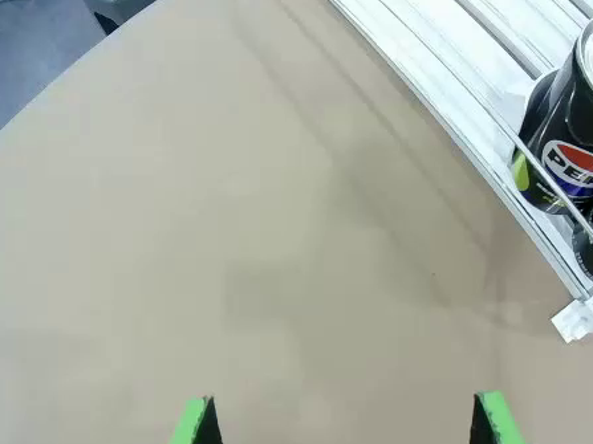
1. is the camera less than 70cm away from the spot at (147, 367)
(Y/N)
Y
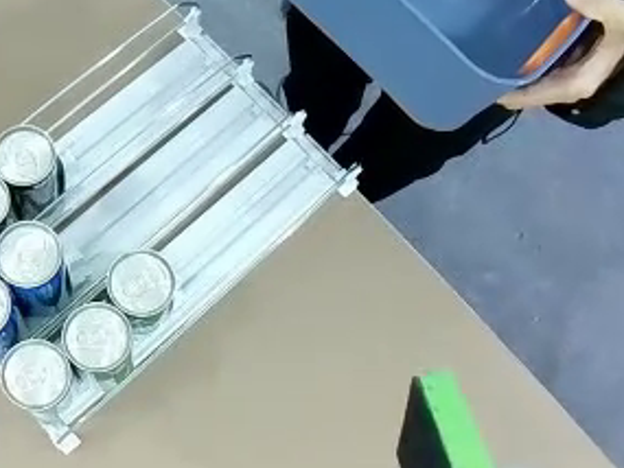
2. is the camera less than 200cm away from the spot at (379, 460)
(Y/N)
Y
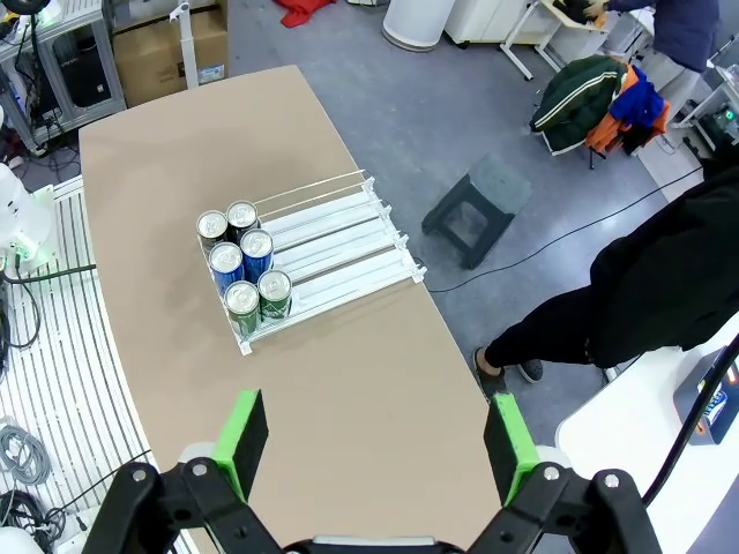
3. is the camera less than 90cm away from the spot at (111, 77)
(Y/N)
N
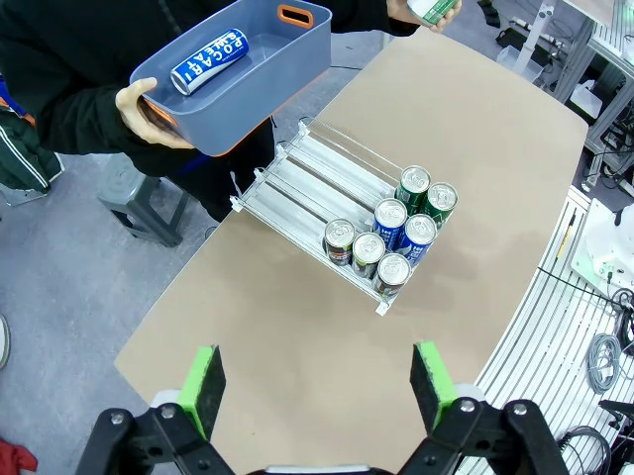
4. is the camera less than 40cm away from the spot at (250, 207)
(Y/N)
N
